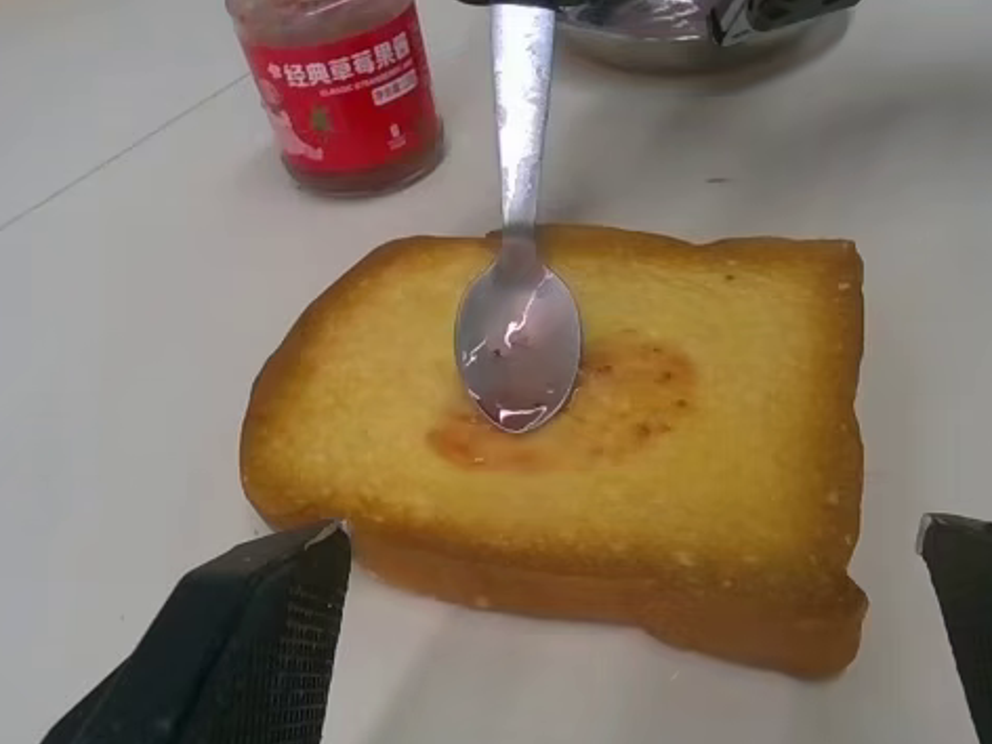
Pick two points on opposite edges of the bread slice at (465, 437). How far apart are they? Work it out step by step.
Actual size ≈ 13.3 cm
Opposite edges: (245, 424), (860, 461)
Size in the image = √((860 - 245)² + (461 - 424)²) = 616 px
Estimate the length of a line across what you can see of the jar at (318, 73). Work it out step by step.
Actual size ≈ 5.5 cm
Opposite edges: (257, 87), (423, 51)
Size in the image = √((423 - 257)² + (87 - 51)²) = 170 px
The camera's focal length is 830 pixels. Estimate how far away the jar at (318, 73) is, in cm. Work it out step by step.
Distance = focal length × actual size / size in the image = 830 × 5.5 / 170 = 26.9 cm
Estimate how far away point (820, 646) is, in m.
0.150
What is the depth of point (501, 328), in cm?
17.8
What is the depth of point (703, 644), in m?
0.163
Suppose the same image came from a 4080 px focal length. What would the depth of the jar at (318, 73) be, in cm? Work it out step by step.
Distance = focal length × actual size / size in the image = 4080 × 5.5 / 170 = 132.0 cm
